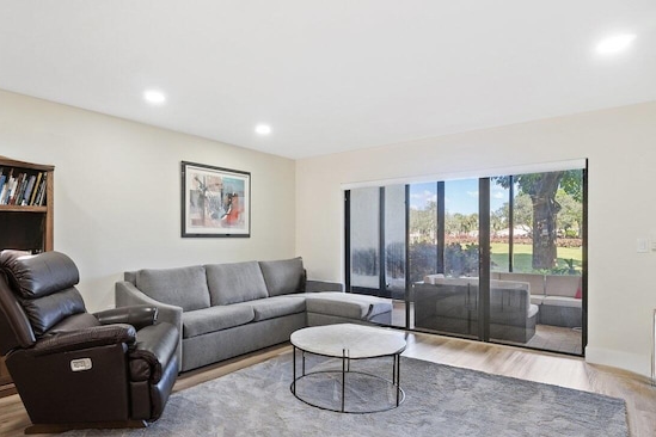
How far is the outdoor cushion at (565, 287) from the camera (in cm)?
429.3
